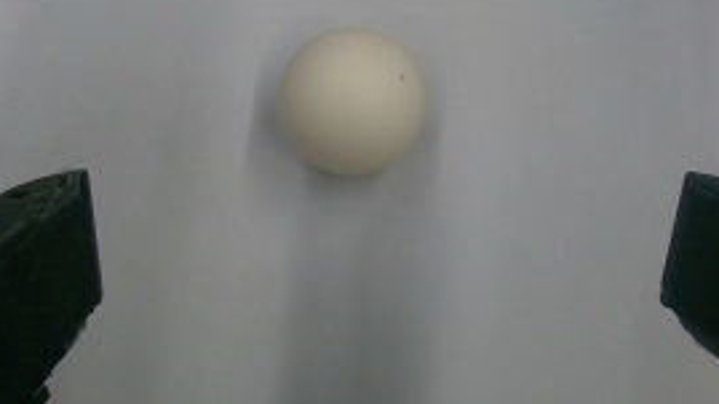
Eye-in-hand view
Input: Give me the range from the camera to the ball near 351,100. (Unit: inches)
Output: 5.7 inches.
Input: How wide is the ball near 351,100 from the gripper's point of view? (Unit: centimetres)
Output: 3.9 centimetres.
